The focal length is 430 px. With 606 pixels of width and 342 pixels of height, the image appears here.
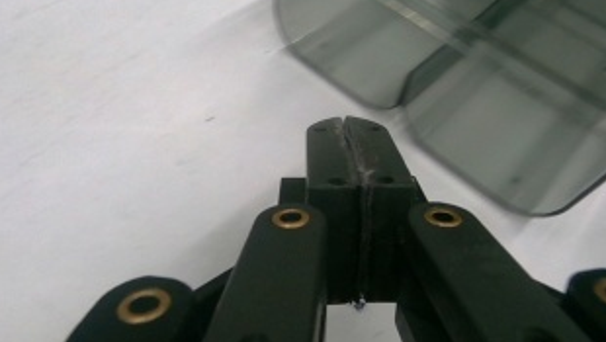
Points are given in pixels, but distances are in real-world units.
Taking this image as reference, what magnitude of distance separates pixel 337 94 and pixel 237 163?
0.047 m

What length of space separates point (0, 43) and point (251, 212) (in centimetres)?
11.8

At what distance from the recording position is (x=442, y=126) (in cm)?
15.3

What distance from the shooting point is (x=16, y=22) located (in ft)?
0.558

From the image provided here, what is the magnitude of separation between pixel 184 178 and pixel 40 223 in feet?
0.139

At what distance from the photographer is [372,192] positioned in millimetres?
86

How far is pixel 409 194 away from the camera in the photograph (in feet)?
0.283

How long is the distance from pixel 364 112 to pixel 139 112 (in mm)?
79

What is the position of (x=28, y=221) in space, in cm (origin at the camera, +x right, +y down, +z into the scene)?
(-7.9, 1.5, 12.5)

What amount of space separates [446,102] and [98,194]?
124 millimetres

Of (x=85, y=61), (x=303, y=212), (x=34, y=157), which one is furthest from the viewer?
(x=85, y=61)

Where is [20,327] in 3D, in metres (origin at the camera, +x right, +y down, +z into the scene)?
(-0.072, 0.040, 0.109)

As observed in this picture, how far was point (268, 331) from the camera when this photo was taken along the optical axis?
5.4 cm

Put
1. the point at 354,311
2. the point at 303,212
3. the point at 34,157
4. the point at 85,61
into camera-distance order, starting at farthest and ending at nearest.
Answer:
the point at 85,61, the point at 34,157, the point at 354,311, the point at 303,212

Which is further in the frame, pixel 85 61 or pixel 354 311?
pixel 85 61

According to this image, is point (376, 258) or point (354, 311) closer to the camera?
point (376, 258)

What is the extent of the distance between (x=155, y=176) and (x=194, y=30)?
0.229 ft

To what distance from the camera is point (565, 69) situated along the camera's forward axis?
0.174 metres

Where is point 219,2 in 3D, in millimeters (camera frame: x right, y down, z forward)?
(-35, -72, 185)

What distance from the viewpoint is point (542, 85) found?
167 millimetres

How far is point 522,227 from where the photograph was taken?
0.439 ft

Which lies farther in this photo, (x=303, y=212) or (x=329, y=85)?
(x=329, y=85)

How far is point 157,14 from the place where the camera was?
178 millimetres
